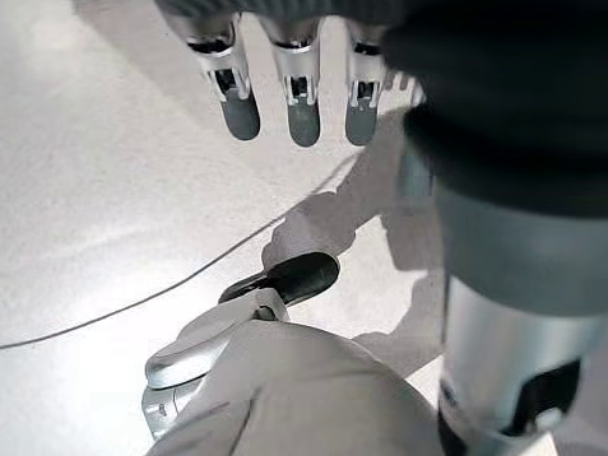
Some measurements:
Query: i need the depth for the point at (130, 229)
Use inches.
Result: Approx. 24.2 in
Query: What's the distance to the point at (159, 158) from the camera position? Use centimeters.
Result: Approx. 62.6 cm
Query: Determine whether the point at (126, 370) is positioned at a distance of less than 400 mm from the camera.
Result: No
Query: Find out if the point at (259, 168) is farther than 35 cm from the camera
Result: Yes
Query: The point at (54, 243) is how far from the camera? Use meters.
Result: Approx. 0.608 m
